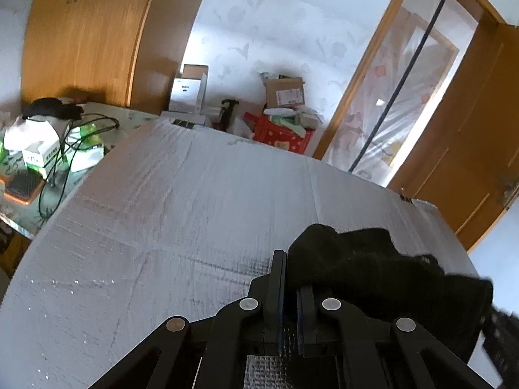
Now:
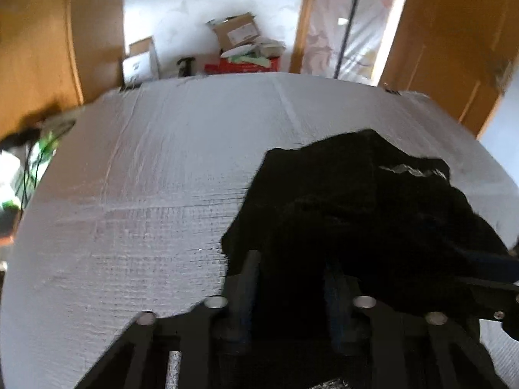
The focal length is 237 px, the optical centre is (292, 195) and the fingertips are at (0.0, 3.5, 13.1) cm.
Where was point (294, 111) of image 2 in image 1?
[320, 206]
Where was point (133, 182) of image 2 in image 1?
[184, 232]
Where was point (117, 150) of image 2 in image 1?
[170, 191]
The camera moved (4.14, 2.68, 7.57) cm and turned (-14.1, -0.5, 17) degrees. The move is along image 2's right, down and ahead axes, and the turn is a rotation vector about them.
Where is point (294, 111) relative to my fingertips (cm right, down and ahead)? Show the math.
In image 1: (320, 206)
Lens distortion: too large to triangulate
Depth by eye ≈ 33.4 cm
Right of the camera ≈ 0.2 cm
Down from the camera ≈ -12.4 cm
From the fingertips = (right, down, depth) − fingertips = (0.2, -12.4, 33.4) − (0.0, 3.5, 13.1) = (0.2, -15.9, 20.3) cm
Between the fingers? no
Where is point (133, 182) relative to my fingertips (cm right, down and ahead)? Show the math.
In image 1: (184, 232)
Lens distortion: too large to triangulate
Depth by eye ≈ 20.7 cm
Right of the camera ≈ -16.6 cm
Down from the camera ≈ -1.4 cm
From the fingertips = (right, down, depth) − fingertips = (-16.6, -1.4, 20.7) − (0.0, 3.5, 13.1) = (-16.6, -4.9, 7.6) cm
Between the fingers? no
